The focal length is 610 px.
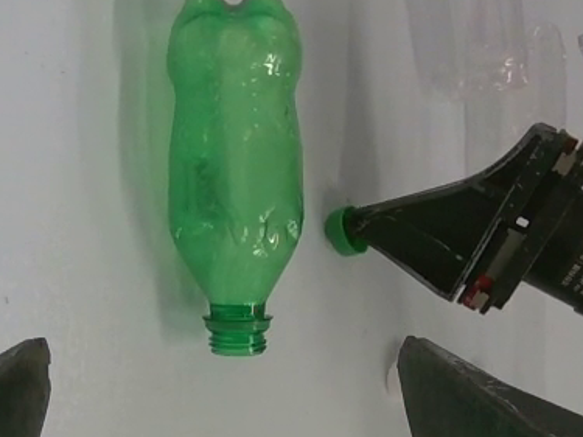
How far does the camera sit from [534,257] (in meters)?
0.312

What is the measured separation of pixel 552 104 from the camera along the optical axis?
67.4 cm

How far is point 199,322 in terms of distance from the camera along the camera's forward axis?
29.1 centimetres

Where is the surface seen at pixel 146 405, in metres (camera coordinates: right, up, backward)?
(-0.066, -0.085, -0.264)

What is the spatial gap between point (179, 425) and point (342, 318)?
0.137m

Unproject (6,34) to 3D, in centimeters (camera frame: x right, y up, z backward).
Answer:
(-10.9, 7.1, -23.0)

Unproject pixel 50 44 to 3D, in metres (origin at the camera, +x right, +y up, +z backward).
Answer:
(-0.097, 0.070, -0.244)

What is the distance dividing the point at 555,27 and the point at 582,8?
92mm

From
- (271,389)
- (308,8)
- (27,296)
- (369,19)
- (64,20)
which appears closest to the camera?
(27,296)

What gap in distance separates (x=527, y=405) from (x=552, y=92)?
2.097 ft

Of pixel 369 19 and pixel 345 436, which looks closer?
pixel 345 436

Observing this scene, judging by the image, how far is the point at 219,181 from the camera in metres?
0.262

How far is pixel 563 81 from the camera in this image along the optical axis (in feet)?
2.303

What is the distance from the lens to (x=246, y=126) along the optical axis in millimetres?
263

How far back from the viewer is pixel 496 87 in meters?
0.563

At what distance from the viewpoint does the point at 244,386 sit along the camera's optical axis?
1.021 ft

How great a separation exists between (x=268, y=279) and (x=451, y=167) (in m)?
0.271

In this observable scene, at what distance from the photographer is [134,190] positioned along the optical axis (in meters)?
0.269

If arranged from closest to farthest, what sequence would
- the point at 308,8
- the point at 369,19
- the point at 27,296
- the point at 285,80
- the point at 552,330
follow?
the point at 27,296 → the point at 285,80 → the point at 308,8 → the point at 369,19 → the point at 552,330

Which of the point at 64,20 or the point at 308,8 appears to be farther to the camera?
the point at 308,8

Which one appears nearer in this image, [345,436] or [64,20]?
[64,20]

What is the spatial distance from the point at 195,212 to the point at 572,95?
1.941 ft

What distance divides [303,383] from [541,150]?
0.573 ft
